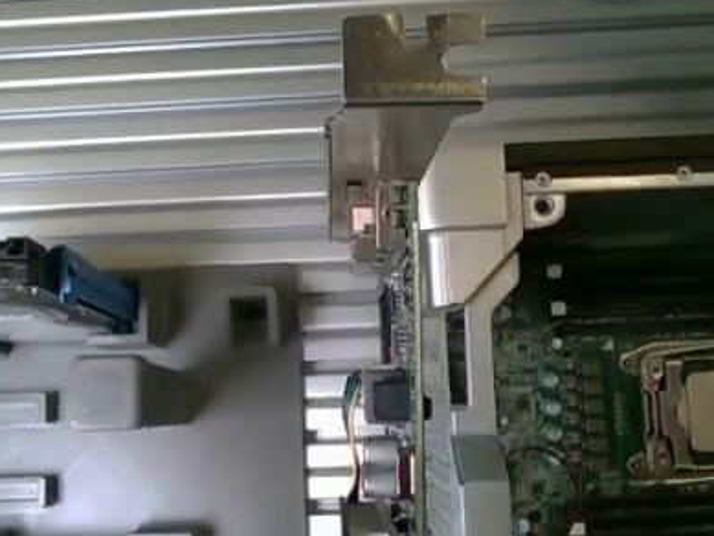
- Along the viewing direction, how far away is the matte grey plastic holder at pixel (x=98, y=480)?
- Around 39.8 cm.
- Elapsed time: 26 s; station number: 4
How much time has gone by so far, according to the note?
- The note says 26 seconds have elapsed.
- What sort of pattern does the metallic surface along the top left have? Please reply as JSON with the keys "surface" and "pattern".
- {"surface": "silvery grey metal", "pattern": "parallel horizontal ridges"}
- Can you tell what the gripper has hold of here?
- No gripper is clearly visible
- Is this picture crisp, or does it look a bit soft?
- It looks a bit soft, with the fine details slightly blurred.
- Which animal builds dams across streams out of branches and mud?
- Beavers build dams out of branches and mud.
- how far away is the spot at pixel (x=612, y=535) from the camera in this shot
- Roughly 37.9 cm from the viewpoint.
